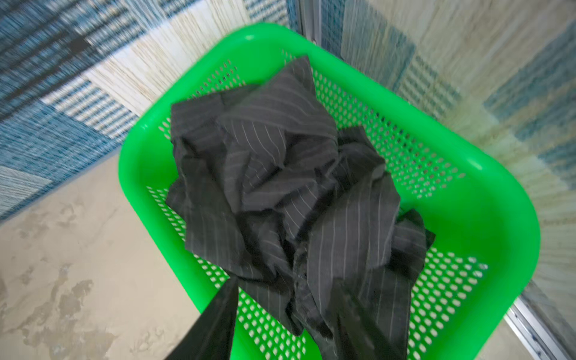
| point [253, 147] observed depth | 21 centimeters |
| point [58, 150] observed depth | 36 centimeters |
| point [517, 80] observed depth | 15 centimeters |
